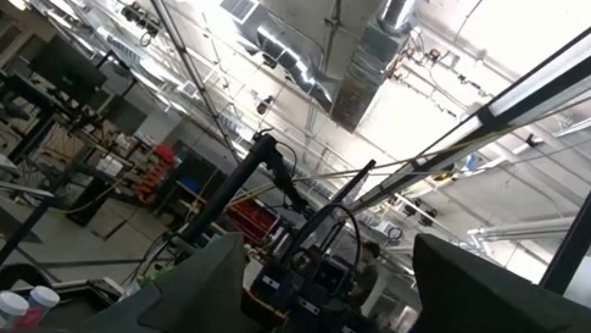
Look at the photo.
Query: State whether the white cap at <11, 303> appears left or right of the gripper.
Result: I'd say left.
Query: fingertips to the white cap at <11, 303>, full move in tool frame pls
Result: It's 26.3 centimetres to the left, 16.6 centimetres down and 19.2 centimetres forward.
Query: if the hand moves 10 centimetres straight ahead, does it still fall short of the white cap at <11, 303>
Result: yes
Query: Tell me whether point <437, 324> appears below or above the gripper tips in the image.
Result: In the image, point <437, 324> is below the gripper tips.
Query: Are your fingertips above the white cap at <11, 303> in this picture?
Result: Yes.
